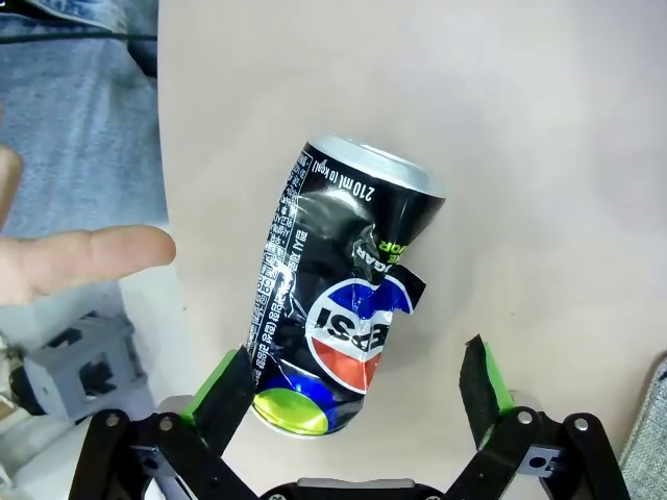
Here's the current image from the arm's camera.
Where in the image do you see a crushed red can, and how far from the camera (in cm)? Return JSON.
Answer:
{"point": null, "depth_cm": null}
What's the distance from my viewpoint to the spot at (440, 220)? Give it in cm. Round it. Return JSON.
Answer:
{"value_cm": 15}
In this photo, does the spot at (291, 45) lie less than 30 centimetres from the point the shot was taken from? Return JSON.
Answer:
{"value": true}
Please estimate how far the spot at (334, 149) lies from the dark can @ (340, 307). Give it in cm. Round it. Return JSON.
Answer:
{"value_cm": 5}
